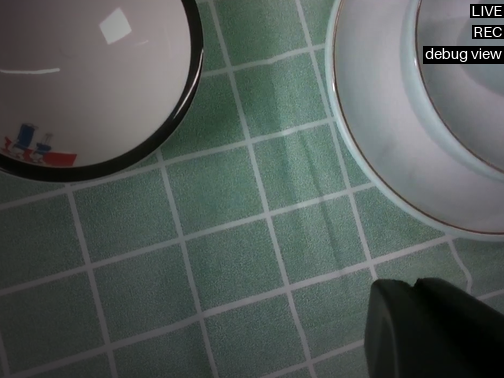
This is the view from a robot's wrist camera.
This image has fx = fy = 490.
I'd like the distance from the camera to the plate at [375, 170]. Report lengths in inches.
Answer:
9.9 inches
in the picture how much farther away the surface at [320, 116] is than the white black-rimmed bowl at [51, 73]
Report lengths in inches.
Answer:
1.9 inches
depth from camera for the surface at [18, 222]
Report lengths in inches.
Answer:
9.0 inches
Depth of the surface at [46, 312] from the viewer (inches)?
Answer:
9.0 inches
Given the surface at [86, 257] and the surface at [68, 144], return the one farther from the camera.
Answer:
The surface at [86, 257]
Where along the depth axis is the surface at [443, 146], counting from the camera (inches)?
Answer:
9.1 inches
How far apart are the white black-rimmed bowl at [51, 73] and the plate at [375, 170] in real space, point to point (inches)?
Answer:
6.4 inches
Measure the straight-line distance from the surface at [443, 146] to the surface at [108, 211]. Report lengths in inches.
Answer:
6.4 inches
